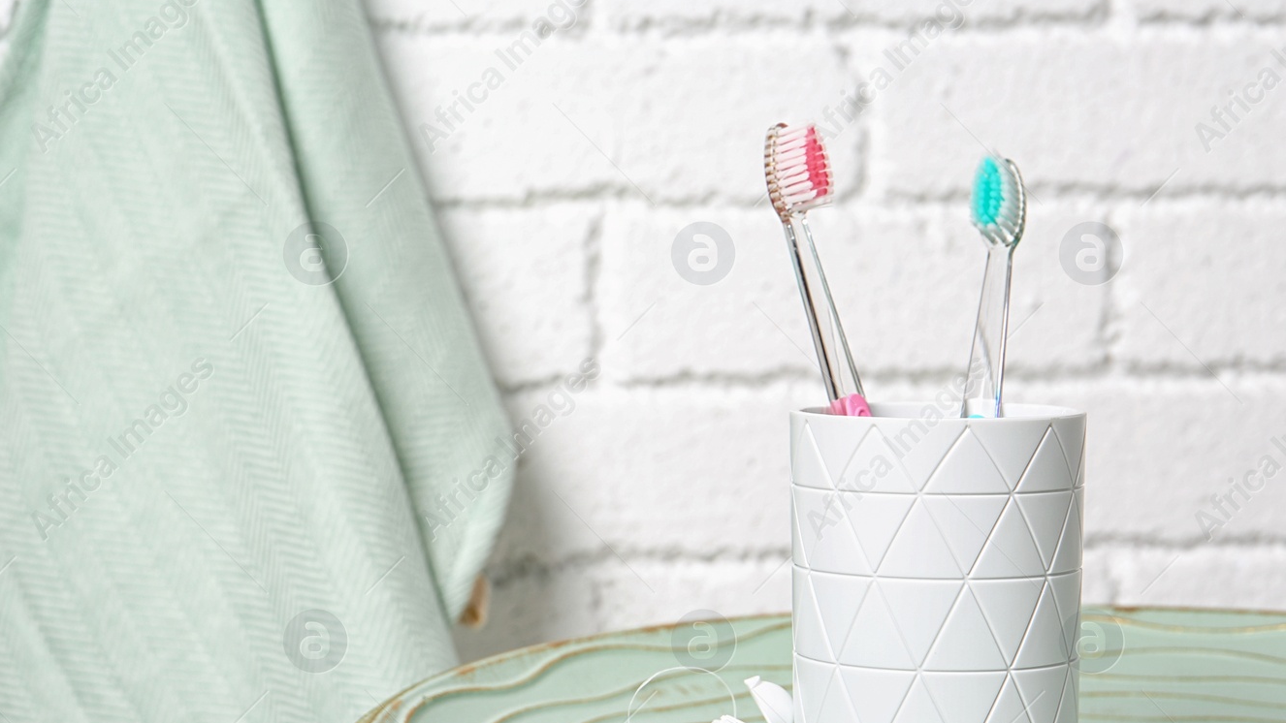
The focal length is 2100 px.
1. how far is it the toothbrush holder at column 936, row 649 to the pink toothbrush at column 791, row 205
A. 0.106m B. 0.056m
A
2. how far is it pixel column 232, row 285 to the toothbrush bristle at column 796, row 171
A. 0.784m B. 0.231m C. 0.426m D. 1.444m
B
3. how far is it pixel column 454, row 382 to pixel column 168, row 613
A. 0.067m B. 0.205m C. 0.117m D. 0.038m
C
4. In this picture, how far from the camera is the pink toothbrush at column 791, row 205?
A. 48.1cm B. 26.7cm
A
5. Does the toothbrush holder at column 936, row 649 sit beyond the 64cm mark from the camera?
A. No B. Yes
A
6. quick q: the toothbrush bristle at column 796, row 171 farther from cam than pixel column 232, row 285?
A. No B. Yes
A
